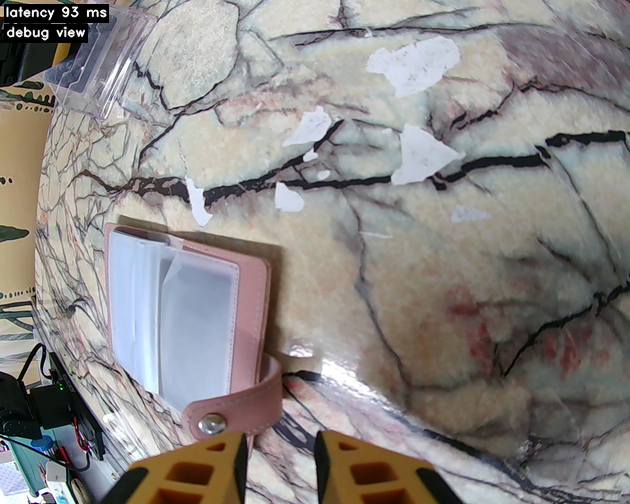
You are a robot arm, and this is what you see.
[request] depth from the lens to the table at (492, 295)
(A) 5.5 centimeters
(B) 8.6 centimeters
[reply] (B) 8.6 centimeters
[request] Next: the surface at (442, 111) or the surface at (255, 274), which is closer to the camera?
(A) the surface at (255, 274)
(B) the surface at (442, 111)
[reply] (B) the surface at (442, 111)
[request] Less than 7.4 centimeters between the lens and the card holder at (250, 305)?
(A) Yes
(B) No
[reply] (B) No
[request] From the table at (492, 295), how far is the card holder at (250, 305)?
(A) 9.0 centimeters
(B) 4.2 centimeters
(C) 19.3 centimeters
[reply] (A) 9.0 centimeters
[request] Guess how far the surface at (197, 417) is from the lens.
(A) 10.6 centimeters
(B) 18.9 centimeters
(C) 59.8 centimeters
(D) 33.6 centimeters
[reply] (A) 10.6 centimeters
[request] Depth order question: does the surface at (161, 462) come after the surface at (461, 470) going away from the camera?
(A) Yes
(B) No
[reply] (B) No
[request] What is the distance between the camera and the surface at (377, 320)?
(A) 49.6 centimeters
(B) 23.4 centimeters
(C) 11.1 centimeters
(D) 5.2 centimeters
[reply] (C) 11.1 centimeters
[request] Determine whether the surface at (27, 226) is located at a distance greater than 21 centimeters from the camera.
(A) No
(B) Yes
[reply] (B) Yes
